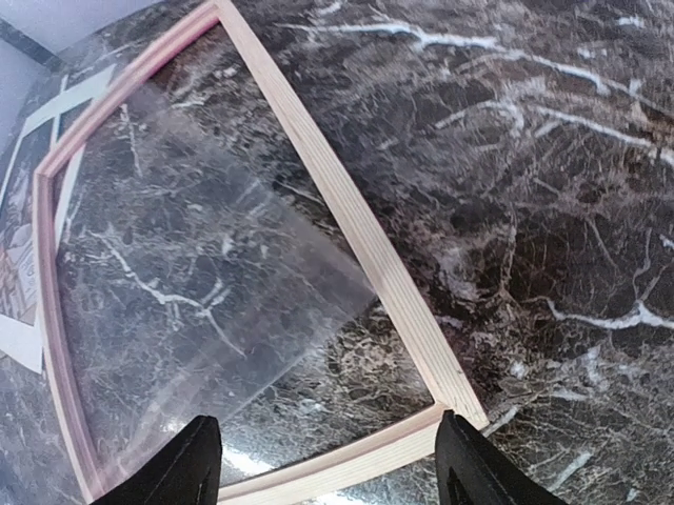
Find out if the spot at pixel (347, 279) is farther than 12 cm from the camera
Yep.
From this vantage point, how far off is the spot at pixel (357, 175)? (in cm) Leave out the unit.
22.1
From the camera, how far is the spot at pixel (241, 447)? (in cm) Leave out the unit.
20.6
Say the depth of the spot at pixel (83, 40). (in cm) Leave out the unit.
48.1
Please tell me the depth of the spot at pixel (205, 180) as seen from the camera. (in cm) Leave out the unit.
26.5
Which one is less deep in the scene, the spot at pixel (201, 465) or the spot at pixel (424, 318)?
spot at pixel (201, 465)
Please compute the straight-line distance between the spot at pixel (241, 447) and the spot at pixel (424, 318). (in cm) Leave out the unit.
14.4
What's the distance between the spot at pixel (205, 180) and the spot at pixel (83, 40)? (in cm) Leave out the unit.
53.6
